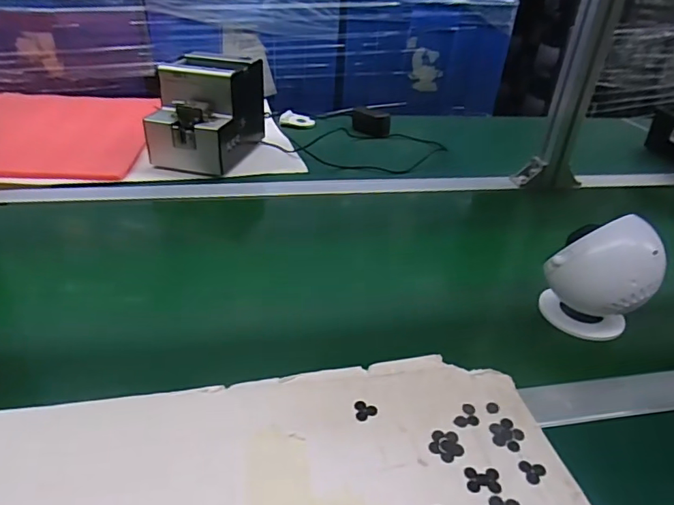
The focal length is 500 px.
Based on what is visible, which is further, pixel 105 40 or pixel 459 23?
pixel 459 23

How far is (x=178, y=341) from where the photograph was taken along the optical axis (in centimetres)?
131.6

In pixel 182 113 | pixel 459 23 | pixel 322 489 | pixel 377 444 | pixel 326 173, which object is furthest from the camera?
pixel 459 23

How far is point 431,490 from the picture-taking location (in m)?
0.36

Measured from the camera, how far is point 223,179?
794 millimetres

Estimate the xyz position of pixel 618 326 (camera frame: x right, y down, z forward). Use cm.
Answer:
(29.9, 7.9, 53.1)

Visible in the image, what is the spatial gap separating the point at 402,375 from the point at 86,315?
1.07 m

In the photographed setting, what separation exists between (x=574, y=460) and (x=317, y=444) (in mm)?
235

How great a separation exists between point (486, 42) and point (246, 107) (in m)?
0.66

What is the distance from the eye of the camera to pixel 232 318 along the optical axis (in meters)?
1.32

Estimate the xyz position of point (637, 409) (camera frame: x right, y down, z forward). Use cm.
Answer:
(31.3, 16.4, 52.1)

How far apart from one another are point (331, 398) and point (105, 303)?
1.03m

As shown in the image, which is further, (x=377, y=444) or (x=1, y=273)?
(x=1, y=273)

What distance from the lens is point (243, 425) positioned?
39.1 centimetres

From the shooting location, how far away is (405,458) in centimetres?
37.7

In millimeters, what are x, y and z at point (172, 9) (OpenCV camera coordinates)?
(-336, -498, 1020)

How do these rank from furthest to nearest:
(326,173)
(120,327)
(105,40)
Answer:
(120,327) > (105,40) > (326,173)

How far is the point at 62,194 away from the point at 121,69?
42.2cm

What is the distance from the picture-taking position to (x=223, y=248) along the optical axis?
1.28m

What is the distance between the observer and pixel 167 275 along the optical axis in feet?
4.20

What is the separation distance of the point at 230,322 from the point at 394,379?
95.2 cm

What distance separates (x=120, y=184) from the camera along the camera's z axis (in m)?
0.77
